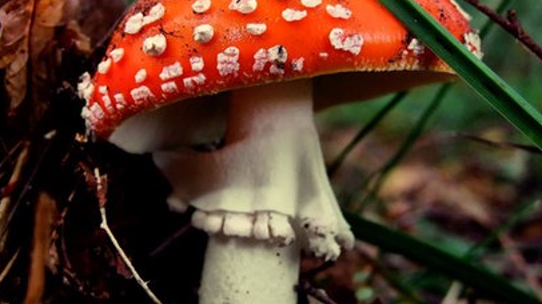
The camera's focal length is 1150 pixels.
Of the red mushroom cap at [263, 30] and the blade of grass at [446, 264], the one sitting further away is the blade of grass.
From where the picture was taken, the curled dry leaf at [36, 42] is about 31.5 centimeters away.
